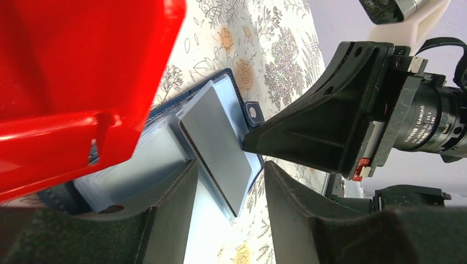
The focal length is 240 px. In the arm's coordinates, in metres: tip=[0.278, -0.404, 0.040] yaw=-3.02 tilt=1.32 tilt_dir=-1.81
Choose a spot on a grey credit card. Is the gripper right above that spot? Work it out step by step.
Grey credit card: at (208, 131)
Where the gripper would land: (209, 166)
Error right in the image: about 0.000 m
Error up in the image: about 0.024 m
Image right, in the arm's axes = (cos(yaw), sin(yaw)) = (cos(-3.02), sin(-3.02)) = (-0.993, -0.121)
Image up, in the arm's axes = (-sin(yaw), cos(yaw)) = (0.121, -0.993)
Move = error right * image right + error up * image up = 0.000 * (-0.993, -0.121) + 0.024 * (0.121, -0.993) = (0.003, -0.024) m
New position = tip + move = (0.278, -0.404) + (0.003, -0.024) = (0.281, -0.428) m
Length of the move = sqrt(0.003^2 + (-0.024)^2) = 0.024 m
Lined up (within 0.02 m)? 0.024 >= 0.02, so no
